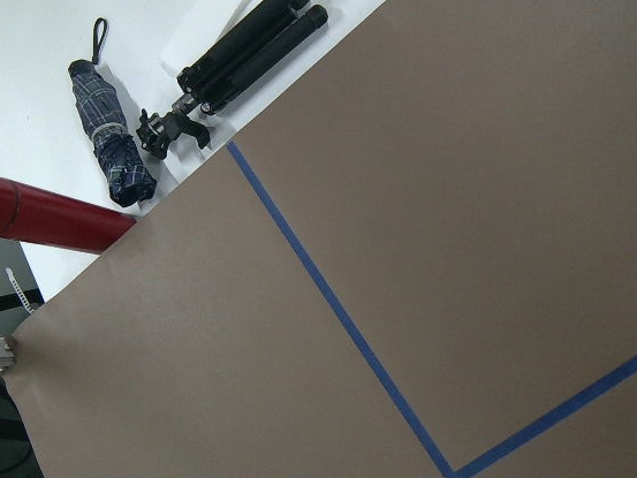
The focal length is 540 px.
- the spot at [58, 471] further from lens than the spot at [46, 265]
Yes or no?
- no
- What's the camera depth reading for the spot at [177, 324]? Answer in inches. Tell me briefly.
- Depth: 22.9 inches.
- Range to the spot at [303, 85]? Answer in inches. Tell me briefly.
- Close to 22.4 inches.
